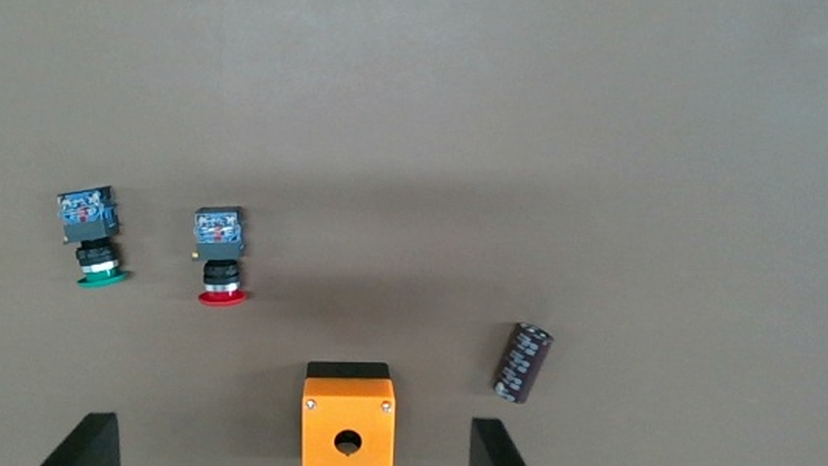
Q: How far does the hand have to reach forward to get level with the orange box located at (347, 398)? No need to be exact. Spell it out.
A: two hundred ninety-one millimetres
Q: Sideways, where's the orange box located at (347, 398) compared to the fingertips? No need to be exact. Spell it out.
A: twenty millimetres to the right
